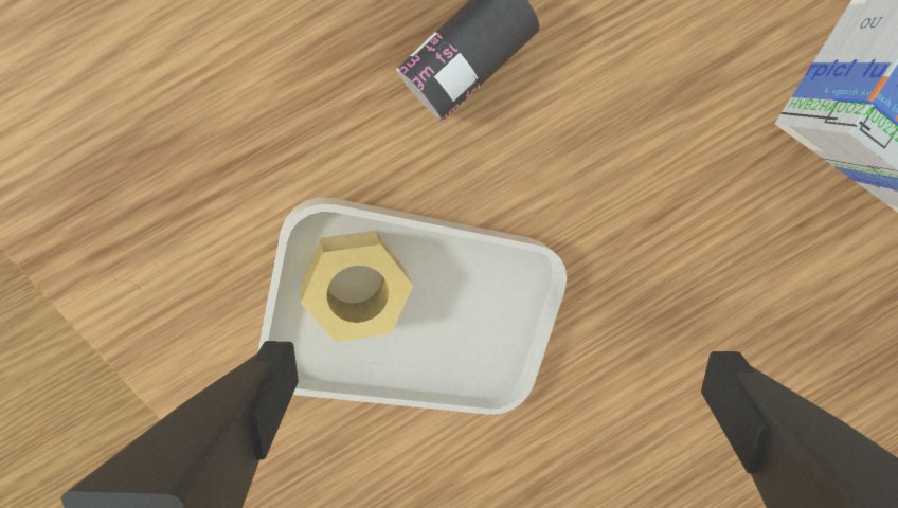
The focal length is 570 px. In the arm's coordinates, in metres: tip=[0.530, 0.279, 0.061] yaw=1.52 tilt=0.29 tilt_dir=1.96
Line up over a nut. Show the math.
Nut: pixel (363, 312)
Spot straight below the gripper: (424, 250)
Offset right in the picture ≈ -0.028 m
Offset up in the picture ≈ -0.022 m
Picture right, in the arm's axes = (cos(yaw), sin(yaw)) = (cos(1.52), sin(1.52)) = (0.051, 0.999)
Picture up, in the arm's axes = (-sin(yaw), cos(yaw)) = (-0.999, 0.051)
Move = offset right × picture right + offset up × picture up = -0.028 × (0.051, 0.999) + (-0.022) × (-0.999, 0.051) = (0.021, -0.029) m
New position = tip + move = (0.530, 0.279) + (0.021, -0.029) = (0.551, 0.250) m
Length of the move = √(0.021² + (-0.029)²) = 0.036 m
Lined up before the move (within 0.02 m)? 0.036 ≥ 0.02, so no
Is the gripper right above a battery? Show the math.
Battery: pixel (467, 52)
Spot straight below the gripper: (424, 250)
Offset right in the picture ≈ 0.011 m
Offset up in the picture ≈ 0.081 m
Picture right, in the arm's axes = (cos(yaw), sin(yaw)) = (cos(1.52), sin(1.52)) = (0.051, 0.999)
Picture up, in the arm's axes = (-sin(yaw), cos(yaw)) = (-0.999, 0.051)
Move = offset right × picture right + offset up × picture up = 0.011 × (0.051, 0.999) + 0.081 × (-0.999, 0.051) = (-0.080, 0.015) m
New position = tip + move = (0.530, 0.279) + (-0.080, 0.015) = (0.450, 0.294) m
Length of the move = √((-0.080)² + 0.015²) = 0.081 m
Lined up (within 0.02 m)? 0.081 ≥ 0.02, so no
